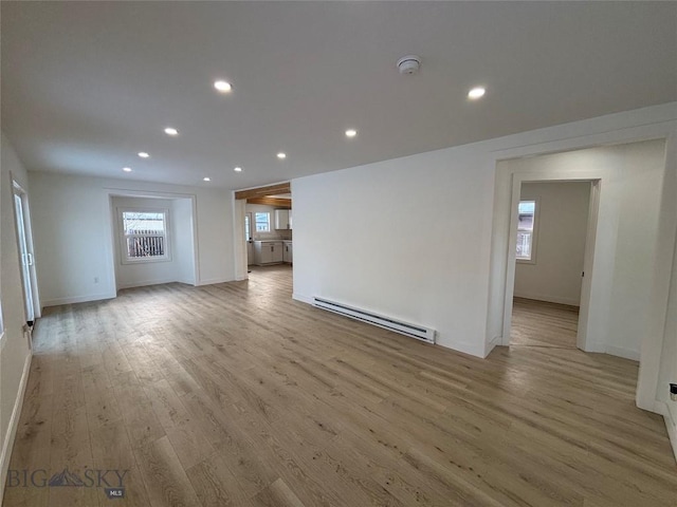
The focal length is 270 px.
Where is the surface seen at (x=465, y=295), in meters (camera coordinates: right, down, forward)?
(1.52, 0.50, 3.19)

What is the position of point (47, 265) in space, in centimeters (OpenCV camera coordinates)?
(-538, 22, 496)

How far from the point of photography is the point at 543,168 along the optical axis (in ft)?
11.0

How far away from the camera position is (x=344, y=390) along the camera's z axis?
2.48 m

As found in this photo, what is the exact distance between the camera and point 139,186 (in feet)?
18.9

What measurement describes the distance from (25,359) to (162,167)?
3010mm

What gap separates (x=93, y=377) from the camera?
2670 millimetres

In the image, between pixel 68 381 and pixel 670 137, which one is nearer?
pixel 670 137

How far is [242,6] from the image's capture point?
1170mm

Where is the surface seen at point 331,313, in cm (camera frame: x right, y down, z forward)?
(-12, 105, 472)

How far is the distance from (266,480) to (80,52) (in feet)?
8.71

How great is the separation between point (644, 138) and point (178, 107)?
3.78 m

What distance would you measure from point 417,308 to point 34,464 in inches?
143

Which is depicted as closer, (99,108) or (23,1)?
(23,1)

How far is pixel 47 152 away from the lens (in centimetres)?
349

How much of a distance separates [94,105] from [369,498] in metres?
3.35

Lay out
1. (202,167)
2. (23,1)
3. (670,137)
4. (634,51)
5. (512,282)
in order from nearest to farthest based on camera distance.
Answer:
(23,1)
(634,51)
(670,137)
(512,282)
(202,167)

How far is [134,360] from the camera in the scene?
2.99m

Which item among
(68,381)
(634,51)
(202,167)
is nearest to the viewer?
(634,51)

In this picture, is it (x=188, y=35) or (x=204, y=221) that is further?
(x=204, y=221)

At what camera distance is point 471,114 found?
7.47 feet

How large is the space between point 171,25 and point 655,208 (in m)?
4.47

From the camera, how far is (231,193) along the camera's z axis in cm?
728
